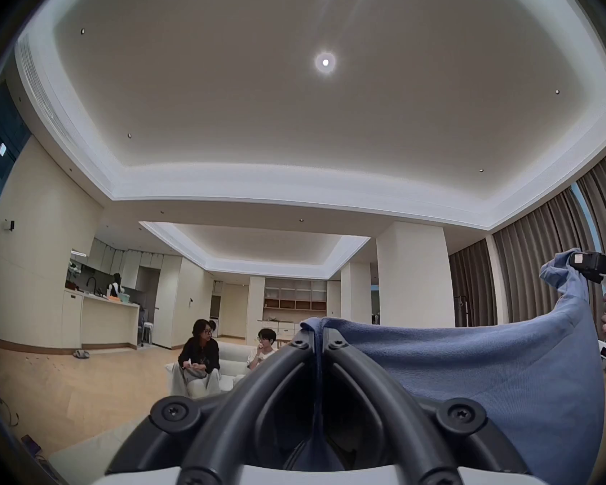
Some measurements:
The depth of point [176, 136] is 5.4 feet.
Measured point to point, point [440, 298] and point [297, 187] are 7.1 feet apart.
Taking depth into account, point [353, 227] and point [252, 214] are 4.2 feet apart.
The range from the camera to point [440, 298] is 6.7 feet.
